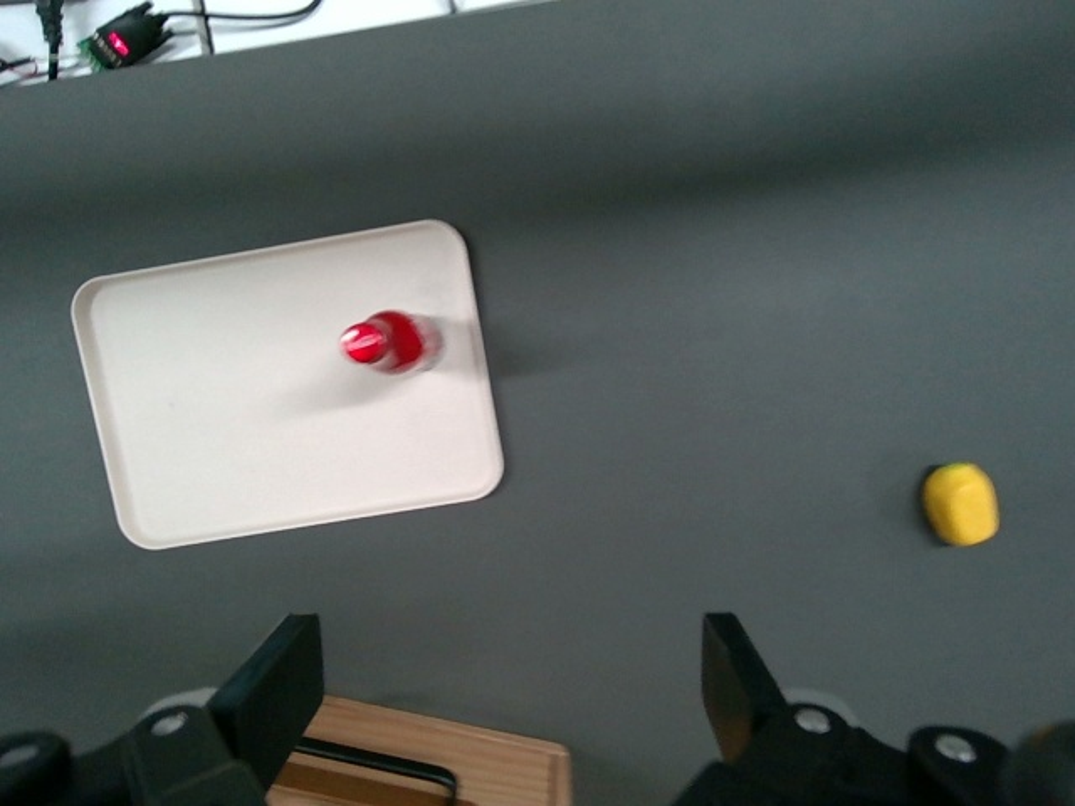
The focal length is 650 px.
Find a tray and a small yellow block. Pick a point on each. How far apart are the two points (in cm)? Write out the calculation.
Tray: at (237, 437), depth: about 62.0 cm
Small yellow block: at (961, 506), depth: about 58.8 cm
Difference in the image plane: about 68.0 cm
Depth difference = 62.0 - 58.8 = 3.2 cm
Total distance = sqrt(difference in the image plane^2 + depth difference^2) = sqrt(68.0^2 + 3.2^2) = 68.1 cm
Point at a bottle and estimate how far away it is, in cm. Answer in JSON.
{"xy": [388, 345], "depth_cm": 46.2}
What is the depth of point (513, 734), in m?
0.65
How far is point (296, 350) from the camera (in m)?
0.61
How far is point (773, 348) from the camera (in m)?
0.61
